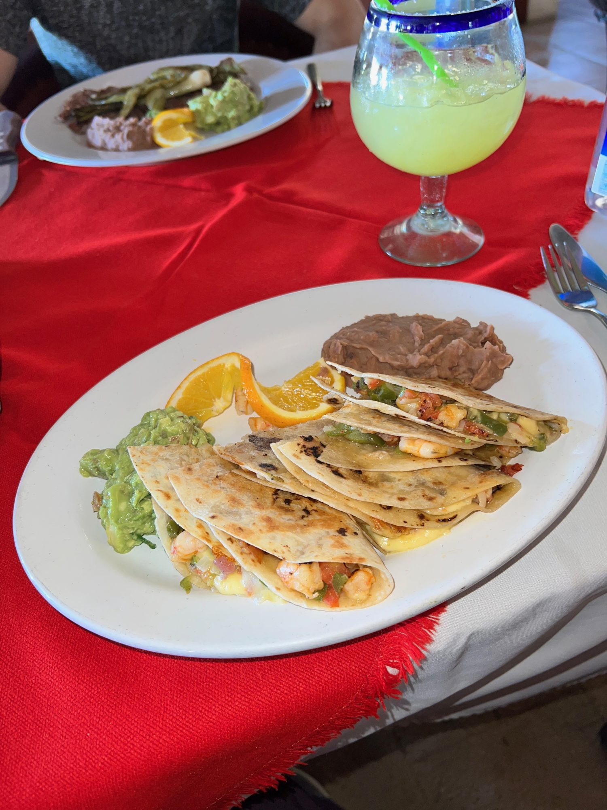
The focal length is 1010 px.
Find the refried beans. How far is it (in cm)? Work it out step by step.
Location: (421, 348)
Endpoints: (325, 342), (511, 356)
Size in the image = sqrt((511 - 325)**2 + (356 - 342)**2) = 187 px
True size ~ 10.4 cm
Distance from the camera = focal length * true size / size in the image = 1010 * 10.4 / 187 = 56.2 cm
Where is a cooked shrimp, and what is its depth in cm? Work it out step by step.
Location: (425, 448)
Endpoints: (398, 444), (455, 452)
Size in the image = sqrt((455 - 398)**2 + (452 - 444)**2) = 58 px
True size ~ 3.0 cm
Distance from the camera = focal length * true size / size in the image = 1010 * 3.0 / 58 = 52.2 cm
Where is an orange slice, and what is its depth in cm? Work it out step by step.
Location: (290, 394)
Endpoints: (247, 397), (344, 389)
Size in the image = sqrt((344 - 247)**2 + (397 - 389)**2) = 97 px
True size ~ 5.6 cm
Distance from the camera = focal length * true size / size in the image = 1010 * 5.6 / 97 = 58.3 cm
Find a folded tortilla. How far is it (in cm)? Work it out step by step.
Location: (366, 512)
Endpoints: (216, 452), (493, 510)
Size in the image = sqrt((493 - 216)**2 + (510 - 452)**2) = 283 px
True size ~ 13.8 cm
Distance from the camera = focal length * true size / size in the image = 1010 * 13.8 / 283 = 49.3 cm
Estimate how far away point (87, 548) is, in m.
0.499
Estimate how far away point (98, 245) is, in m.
0.743
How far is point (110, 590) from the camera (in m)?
0.475
